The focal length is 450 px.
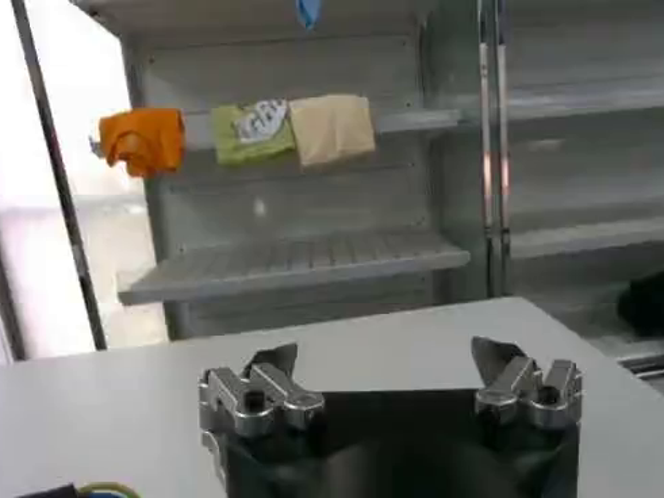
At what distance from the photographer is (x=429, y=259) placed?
3.838 ft

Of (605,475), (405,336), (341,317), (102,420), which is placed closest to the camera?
(605,475)

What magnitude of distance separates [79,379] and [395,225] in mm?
1131

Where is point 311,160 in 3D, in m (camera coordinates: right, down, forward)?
(-0.046, -0.214, 1.101)

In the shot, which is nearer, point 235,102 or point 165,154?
point 165,154

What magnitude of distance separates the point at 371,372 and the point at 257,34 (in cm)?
125.6

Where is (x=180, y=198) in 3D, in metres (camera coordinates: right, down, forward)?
(-0.484, -0.163, 1.503)

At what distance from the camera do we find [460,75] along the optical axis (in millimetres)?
1129

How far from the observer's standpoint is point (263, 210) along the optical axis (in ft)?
4.967

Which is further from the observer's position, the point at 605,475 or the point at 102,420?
the point at 102,420

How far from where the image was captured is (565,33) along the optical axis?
1.423 metres

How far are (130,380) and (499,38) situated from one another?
3.163ft

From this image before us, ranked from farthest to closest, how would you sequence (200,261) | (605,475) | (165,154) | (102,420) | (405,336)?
(200,261)
(165,154)
(405,336)
(102,420)
(605,475)

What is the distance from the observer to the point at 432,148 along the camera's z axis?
144.8 cm

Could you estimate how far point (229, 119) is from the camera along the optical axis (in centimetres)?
110.4

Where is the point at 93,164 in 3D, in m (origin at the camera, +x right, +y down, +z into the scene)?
(-0.849, -0.302, 1.696)

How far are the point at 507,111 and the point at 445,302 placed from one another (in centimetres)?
71.6

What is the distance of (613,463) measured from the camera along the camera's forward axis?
0.296 m

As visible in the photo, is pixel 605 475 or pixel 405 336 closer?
pixel 605 475

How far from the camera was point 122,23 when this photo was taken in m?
1.280

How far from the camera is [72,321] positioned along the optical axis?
1833 millimetres

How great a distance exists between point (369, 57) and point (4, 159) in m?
1.356

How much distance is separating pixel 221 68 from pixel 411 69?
610 mm
